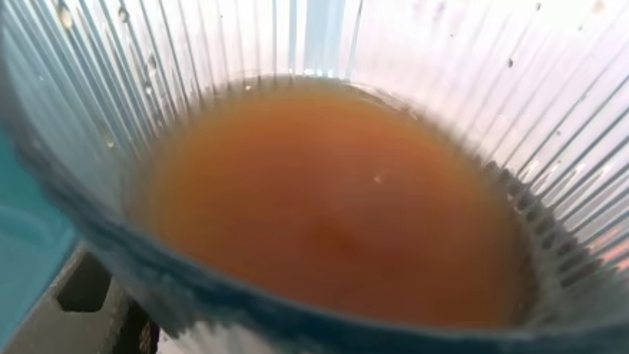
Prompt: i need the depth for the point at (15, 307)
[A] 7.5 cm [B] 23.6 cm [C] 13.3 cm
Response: B

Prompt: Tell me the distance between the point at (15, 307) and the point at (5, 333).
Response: 1.4 cm

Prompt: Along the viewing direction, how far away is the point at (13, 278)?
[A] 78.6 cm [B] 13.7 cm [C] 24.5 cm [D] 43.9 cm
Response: C

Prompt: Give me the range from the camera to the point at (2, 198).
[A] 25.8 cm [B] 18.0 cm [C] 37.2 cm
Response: A

